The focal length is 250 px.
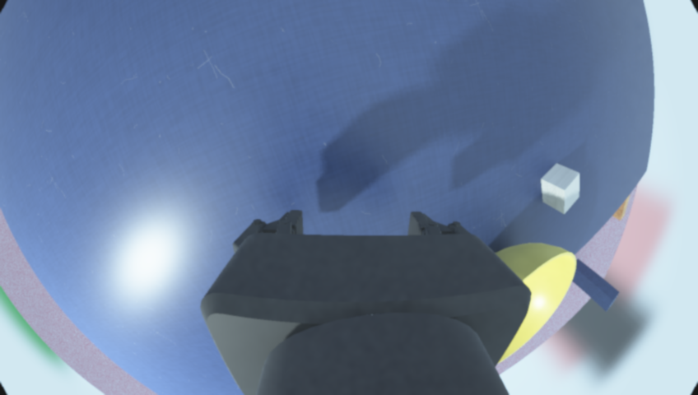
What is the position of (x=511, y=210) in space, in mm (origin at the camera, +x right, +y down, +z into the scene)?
(165, 13, 211)

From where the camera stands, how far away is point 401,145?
0.527 feet

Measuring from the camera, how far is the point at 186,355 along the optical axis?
204mm

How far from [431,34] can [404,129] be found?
2.81 inches

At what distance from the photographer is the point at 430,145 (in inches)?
6.50

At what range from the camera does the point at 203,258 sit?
16.2 centimetres

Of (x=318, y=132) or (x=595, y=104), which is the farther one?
(x=595, y=104)

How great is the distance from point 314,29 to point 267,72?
0.038m

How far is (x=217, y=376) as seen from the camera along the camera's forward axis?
0.749 feet

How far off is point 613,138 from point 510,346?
372 millimetres

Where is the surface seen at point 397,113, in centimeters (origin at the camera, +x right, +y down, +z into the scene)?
(3.1, -5.5, 15.1)

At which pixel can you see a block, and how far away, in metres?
(560, 188), 0.181 metres

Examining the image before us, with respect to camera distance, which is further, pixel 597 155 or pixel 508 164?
pixel 597 155

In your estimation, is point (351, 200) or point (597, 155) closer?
point (351, 200)

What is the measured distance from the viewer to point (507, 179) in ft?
0.638

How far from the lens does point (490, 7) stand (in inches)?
5.09

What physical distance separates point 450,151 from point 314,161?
0.100 metres

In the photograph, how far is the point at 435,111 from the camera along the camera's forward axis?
15.6 cm
